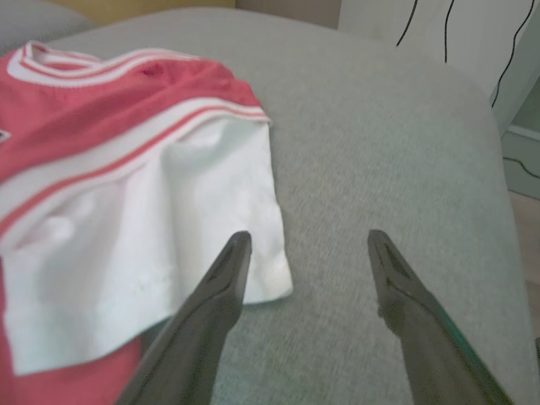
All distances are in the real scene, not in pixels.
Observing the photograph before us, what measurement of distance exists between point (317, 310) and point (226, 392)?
0.139 ft

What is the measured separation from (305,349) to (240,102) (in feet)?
0.484

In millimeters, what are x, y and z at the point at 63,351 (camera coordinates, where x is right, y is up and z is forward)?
(-61, -45, 93)

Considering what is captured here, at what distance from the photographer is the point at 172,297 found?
107 mm

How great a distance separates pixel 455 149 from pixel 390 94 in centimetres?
7.6

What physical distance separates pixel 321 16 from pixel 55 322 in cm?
81.5

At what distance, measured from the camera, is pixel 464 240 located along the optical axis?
0.153 meters

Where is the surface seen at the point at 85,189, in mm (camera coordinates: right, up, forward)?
(-73, 5, 127)

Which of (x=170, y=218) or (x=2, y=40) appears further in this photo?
(x=2, y=40)

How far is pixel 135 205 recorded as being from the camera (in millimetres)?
126

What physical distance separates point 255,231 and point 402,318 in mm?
72

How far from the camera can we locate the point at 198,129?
16.4 cm

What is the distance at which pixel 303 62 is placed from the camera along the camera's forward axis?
276mm

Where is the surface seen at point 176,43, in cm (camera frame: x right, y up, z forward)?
(-8.4, 14.5, 28.8)

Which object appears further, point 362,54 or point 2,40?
point 2,40

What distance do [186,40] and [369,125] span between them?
0.640 ft

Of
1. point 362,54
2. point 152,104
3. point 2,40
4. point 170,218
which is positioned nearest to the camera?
point 170,218

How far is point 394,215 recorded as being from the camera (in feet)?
0.512

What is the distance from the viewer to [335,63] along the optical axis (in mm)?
283

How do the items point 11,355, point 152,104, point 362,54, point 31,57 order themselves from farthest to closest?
point 362,54 > point 31,57 > point 152,104 > point 11,355

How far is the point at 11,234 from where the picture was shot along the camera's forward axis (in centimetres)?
10.8

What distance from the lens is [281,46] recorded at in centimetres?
30.0
